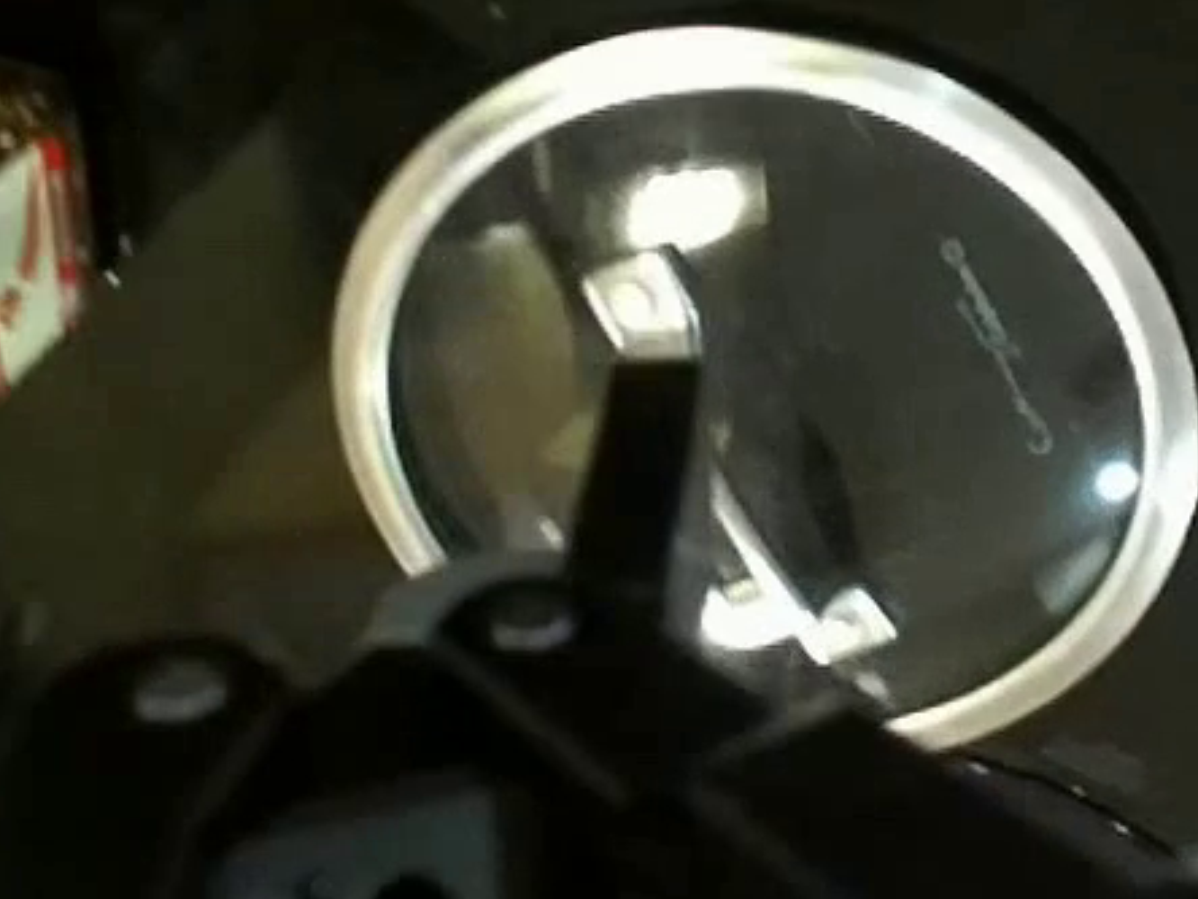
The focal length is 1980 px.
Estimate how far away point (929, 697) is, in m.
0.434
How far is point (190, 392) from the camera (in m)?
0.428
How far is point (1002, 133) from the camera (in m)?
0.369
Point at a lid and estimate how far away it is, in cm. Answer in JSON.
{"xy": [748, 198], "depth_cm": 38.2}
